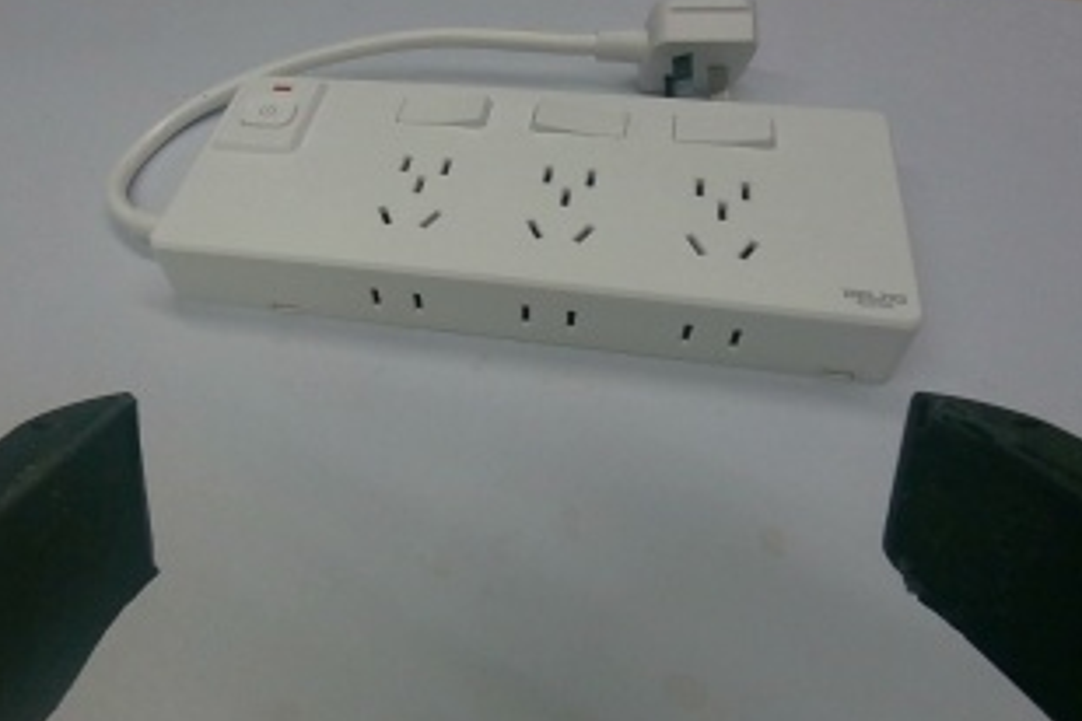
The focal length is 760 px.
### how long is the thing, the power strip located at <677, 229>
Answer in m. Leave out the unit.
0.210

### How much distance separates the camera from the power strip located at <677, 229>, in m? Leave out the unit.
0.210

